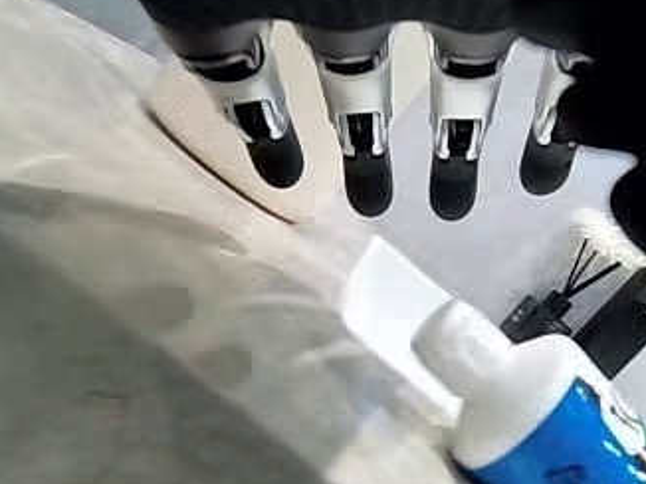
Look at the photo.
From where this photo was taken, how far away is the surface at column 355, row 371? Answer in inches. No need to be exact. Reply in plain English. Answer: 7 inches or so.
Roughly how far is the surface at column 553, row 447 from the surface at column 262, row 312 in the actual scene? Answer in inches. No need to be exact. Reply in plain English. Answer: Approximately 3 inches.
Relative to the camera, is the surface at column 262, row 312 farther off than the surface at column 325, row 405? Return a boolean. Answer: True
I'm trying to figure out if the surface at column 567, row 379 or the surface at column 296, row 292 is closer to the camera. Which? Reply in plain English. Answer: The closer one is the surface at column 567, row 379.
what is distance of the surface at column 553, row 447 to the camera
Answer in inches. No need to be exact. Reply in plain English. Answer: Around 6 inches.
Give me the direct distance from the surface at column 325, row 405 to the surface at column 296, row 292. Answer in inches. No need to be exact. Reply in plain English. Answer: It comes to 3 inches.
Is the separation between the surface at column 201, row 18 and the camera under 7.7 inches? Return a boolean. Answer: True
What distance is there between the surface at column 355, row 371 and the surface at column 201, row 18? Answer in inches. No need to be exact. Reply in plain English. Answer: That's roughly 4 inches.
